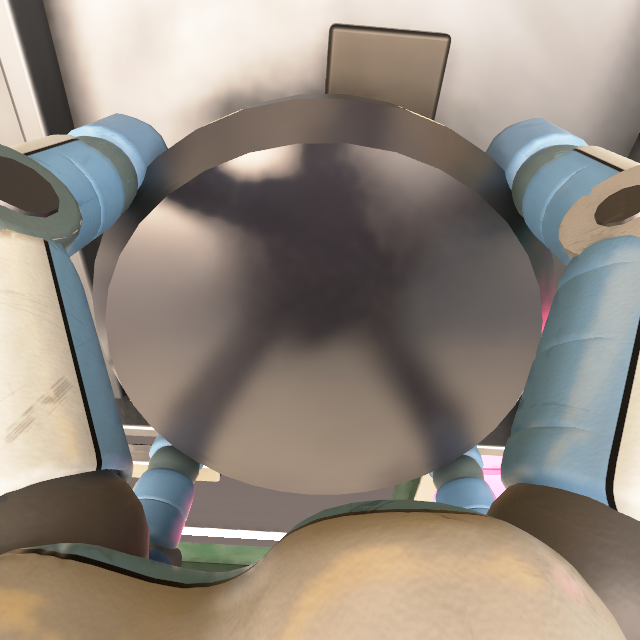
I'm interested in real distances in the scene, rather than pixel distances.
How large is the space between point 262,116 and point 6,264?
65 mm

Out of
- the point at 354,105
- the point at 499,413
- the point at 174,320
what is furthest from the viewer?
the point at 499,413

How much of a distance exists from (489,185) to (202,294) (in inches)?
3.12

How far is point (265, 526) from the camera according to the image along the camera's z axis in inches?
14.60

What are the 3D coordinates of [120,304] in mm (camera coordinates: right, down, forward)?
(-56, -4, 120)

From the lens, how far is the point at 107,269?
0.387 ft

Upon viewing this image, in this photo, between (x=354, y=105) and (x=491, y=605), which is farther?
(x=354, y=105)

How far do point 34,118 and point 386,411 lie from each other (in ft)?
0.51

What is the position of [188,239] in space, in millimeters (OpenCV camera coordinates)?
(-33, -20, 109)

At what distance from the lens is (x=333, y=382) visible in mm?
132

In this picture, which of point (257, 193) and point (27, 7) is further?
point (27, 7)

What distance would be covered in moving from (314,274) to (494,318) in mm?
53

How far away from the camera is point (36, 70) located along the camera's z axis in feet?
0.46

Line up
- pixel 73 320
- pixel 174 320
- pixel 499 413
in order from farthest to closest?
pixel 499 413 > pixel 174 320 > pixel 73 320

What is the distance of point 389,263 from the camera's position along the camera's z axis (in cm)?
11.1

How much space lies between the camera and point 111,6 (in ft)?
0.47

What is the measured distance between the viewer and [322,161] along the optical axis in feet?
0.32

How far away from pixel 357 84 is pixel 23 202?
0.382 ft

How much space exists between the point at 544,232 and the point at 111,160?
0.317 feet

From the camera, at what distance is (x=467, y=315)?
0.12m

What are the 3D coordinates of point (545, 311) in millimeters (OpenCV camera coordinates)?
(65, -2, 123)

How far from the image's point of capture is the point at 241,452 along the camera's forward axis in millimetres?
153

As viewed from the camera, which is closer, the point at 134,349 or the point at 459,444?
the point at 134,349
